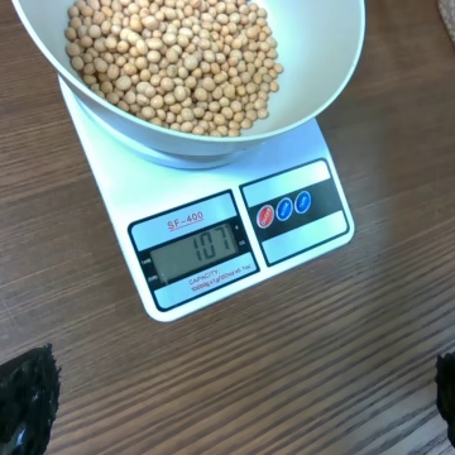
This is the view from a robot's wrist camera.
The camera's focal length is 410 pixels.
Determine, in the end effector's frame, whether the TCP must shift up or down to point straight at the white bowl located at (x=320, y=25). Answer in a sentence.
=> For pointing at the white bowl located at (x=320, y=25), the required vertical shift in the gripper's frame is up.
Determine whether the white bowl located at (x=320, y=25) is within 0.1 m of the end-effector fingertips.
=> nope
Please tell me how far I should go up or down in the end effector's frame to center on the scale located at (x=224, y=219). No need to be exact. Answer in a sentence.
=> For the arm to point straight at the scale located at (x=224, y=219), its up/down shift in the end effector's frame is 0.04 m down.
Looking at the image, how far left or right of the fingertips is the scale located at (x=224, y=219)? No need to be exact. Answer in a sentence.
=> The left/right displacement of the scale relative to the tool tip is 0.02 m to the left.
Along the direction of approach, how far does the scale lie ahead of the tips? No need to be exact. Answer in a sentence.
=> The along-axis distance from the fingertips to the scale works out to 0.16 m.
